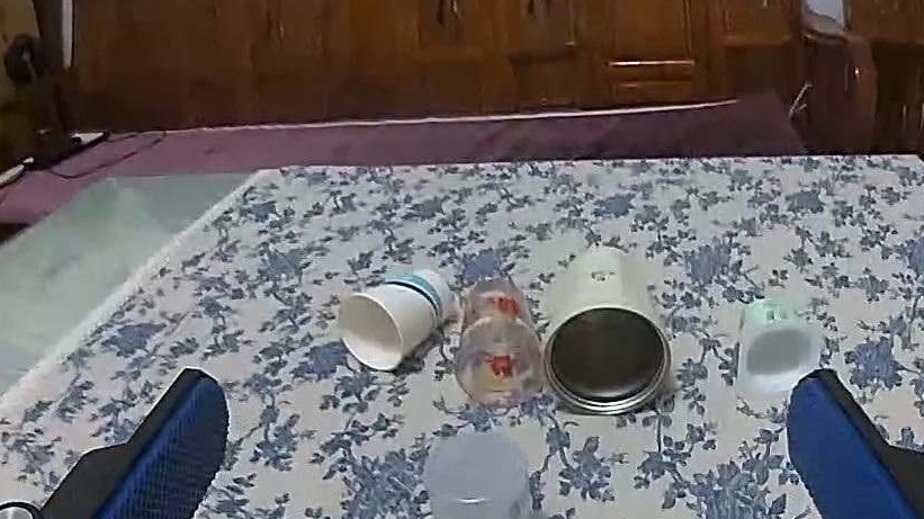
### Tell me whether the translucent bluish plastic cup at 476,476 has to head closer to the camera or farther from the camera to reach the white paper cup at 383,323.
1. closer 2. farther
2. farther

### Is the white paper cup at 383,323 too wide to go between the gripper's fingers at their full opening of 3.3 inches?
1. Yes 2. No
2. No

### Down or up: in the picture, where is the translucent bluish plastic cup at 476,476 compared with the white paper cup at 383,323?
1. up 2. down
2. down

